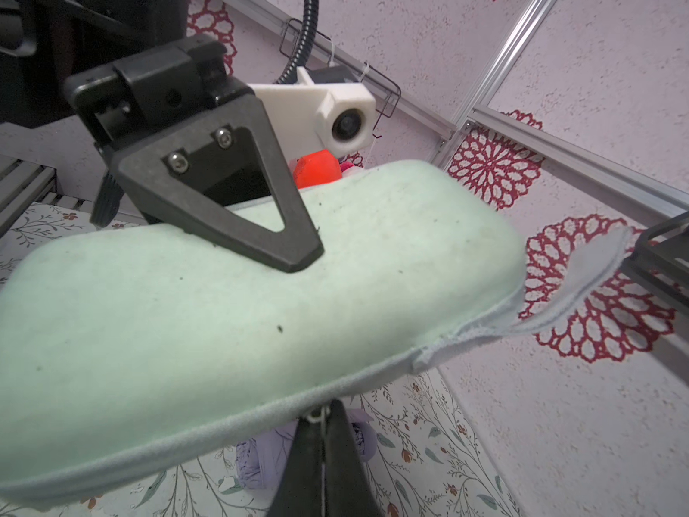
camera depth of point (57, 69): 14 cm
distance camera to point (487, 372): 57 cm
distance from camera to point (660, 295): 34 cm
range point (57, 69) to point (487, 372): 67 cm
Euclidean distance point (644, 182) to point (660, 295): 16 cm
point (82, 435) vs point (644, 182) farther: point (644, 182)
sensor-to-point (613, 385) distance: 43 cm
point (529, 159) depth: 57 cm
